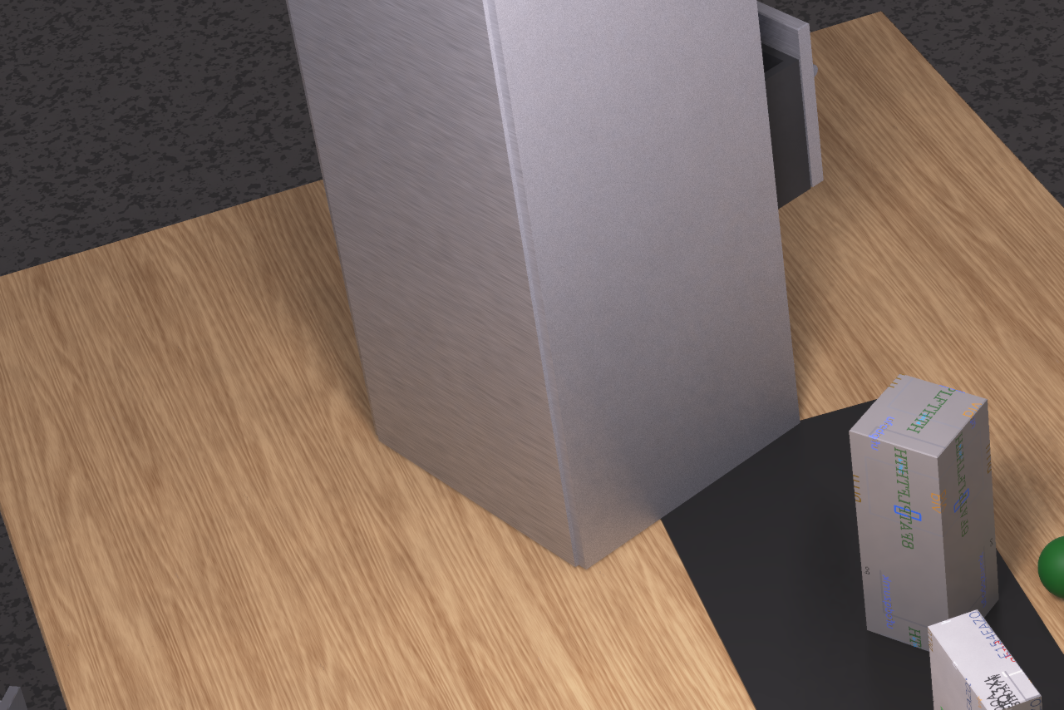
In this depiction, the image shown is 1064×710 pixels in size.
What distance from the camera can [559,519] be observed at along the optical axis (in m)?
2.35

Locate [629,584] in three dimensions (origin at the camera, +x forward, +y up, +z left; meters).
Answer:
(2.349, -0.173, -0.074)

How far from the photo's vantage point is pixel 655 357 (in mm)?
2322

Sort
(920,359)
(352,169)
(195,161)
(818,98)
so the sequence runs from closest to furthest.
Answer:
(352,169) < (920,359) < (818,98) < (195,161)

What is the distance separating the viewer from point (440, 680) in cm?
229.2

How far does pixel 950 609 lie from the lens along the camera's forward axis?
7.246 ft

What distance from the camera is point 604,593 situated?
2.35m

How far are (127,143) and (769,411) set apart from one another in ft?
7.00

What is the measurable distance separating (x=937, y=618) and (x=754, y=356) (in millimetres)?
287

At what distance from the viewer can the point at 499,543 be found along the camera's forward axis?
2407 mm

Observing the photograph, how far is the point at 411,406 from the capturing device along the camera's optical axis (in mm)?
2449

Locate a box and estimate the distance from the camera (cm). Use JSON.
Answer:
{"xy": [923, 508], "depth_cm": 215.9}

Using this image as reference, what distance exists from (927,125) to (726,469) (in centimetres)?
50.6

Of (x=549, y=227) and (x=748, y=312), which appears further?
(x=748, y=312)

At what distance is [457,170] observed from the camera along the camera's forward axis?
2.21m

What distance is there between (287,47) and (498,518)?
222.9 centimetres

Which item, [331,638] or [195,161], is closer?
[331,638]

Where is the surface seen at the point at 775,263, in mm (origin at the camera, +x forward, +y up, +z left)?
(2374, 69, -185)
